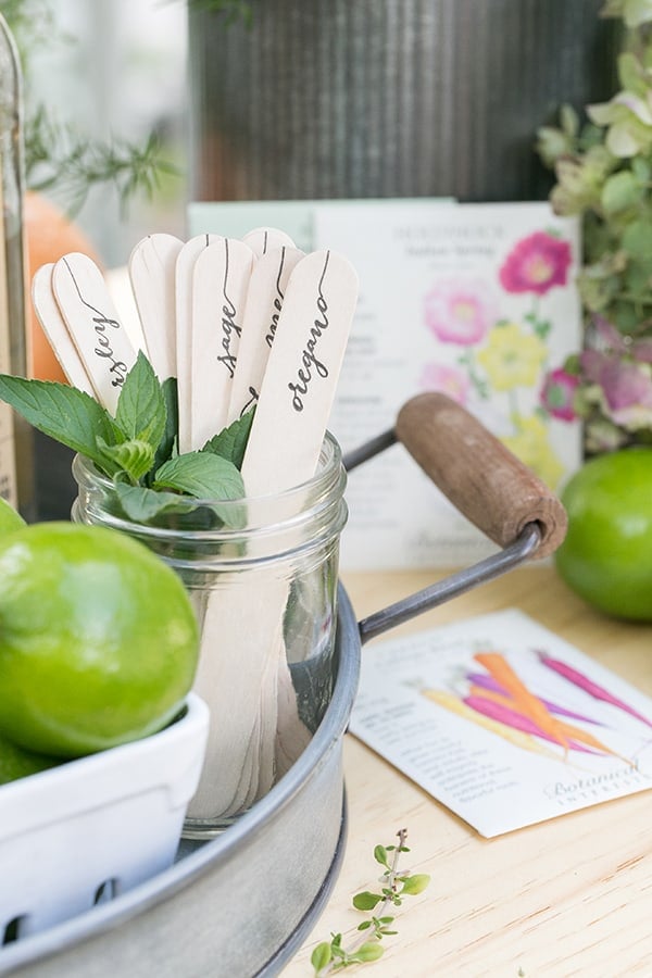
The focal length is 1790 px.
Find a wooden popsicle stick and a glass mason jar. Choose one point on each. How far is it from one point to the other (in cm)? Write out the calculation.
Wooden popsicle stick: at (271, 468), depth ≈ 45.6 cm
Glass mason jar: at (248, 619), depth ≈ 45.2 cm
Difference across the image ≈ 3.9 cm
Depth difference = 45.6 - 45.2 = 0.4 cm
Distance = √(difference across the image² + depth difference²) = √(3.9² + 0.4²) = 3.9 cm
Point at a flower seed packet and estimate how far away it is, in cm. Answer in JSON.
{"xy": [460, 347], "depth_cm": 65.3}
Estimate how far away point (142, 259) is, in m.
0.46
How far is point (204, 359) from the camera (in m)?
0.46
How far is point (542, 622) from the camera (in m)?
0.62
